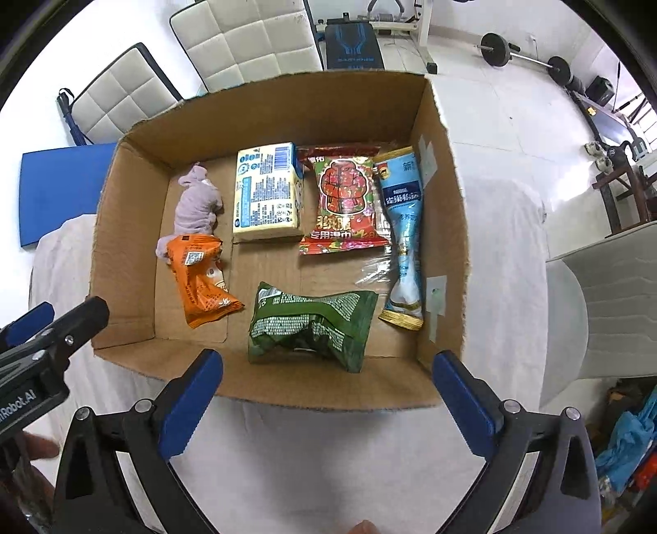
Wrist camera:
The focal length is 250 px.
The spot at pixel [427, 442] has a depth from the camera of 8.4 in.
From where the picture was taken, the blue packet seen at [405, 230] is about 8.0 in away.
Seen from the camera, the yellow pack seen at [267, 193] lies at a depth of 8.3 in.
Out of the spot at pixel [275, 433] and the cardboard box seen at [444, 197], the one further from the camera is the spot at pixel [275, 433].
The range from the camera to the green packet seen at [312, 325] is 7.4 in.
Along the camera's viewing axis, the orange packet seen at [201, 279] is 8.8 in out.
The z-distance from the camera to the red packet seen at [347, 201] is 8.5 in.
Seen from the camera, the lilac soft toy seen at [197, 201] lies at a depth of 8.8 in.
